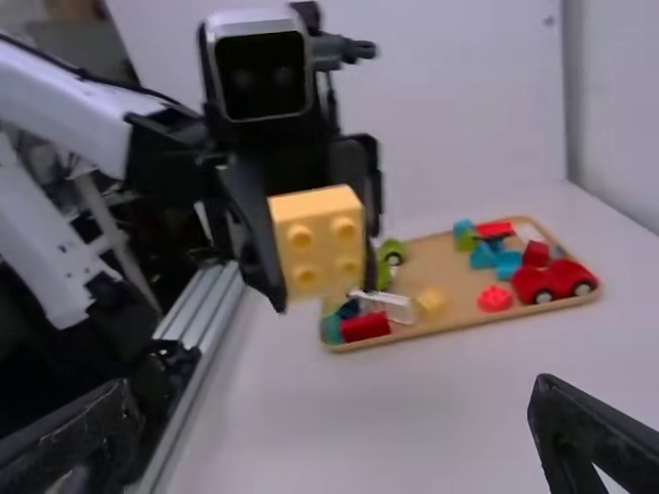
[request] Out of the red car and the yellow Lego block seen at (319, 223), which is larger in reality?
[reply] the red car
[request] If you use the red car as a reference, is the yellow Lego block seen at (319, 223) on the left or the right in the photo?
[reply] left
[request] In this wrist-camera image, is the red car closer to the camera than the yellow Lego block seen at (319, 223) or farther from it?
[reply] farther
